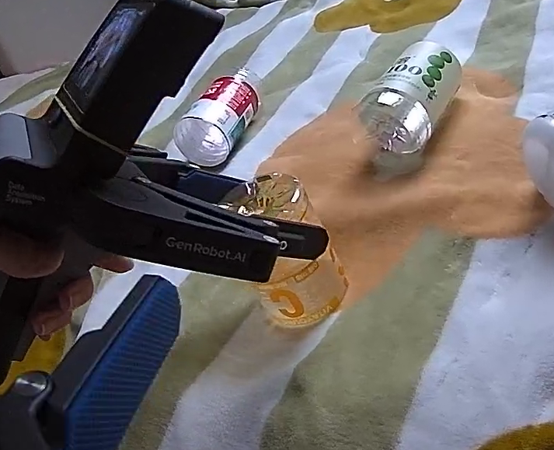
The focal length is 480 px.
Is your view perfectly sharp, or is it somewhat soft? The view is somewhat soft, with fine details a little blurred.
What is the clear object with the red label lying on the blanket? It is a clear plastic bottle.
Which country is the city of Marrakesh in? Morocco
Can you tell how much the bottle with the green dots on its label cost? No, I can't tell its price from the photo.
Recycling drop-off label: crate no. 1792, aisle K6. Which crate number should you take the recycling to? Crate no. 1792
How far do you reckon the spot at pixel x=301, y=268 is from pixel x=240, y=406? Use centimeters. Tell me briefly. Roughly 8.8cm in a straight line.
